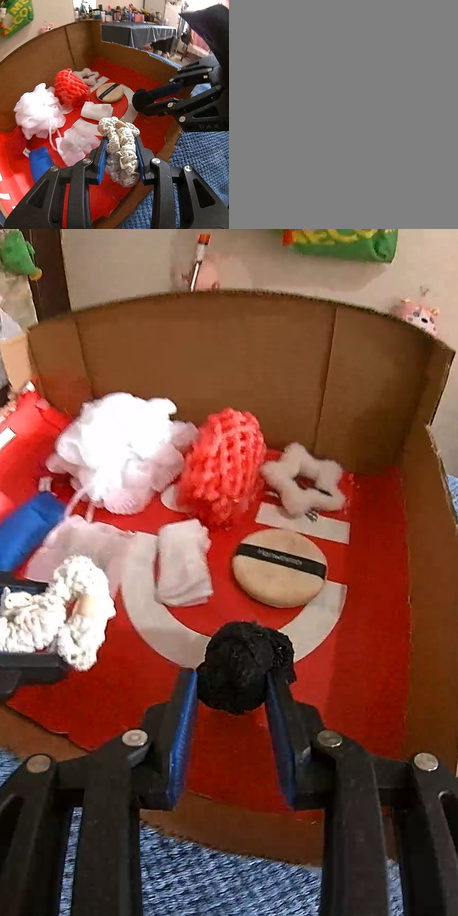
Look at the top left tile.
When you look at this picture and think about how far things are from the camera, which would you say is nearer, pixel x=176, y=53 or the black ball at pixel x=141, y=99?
the black ball at pixel x=141, y=99
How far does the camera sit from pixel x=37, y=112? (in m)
0.125 meters
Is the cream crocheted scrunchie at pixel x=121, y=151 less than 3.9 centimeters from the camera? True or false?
false
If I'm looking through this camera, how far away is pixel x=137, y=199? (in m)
0.082 meters
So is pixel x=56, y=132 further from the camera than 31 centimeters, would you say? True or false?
false
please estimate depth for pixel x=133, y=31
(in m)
0.631 meters
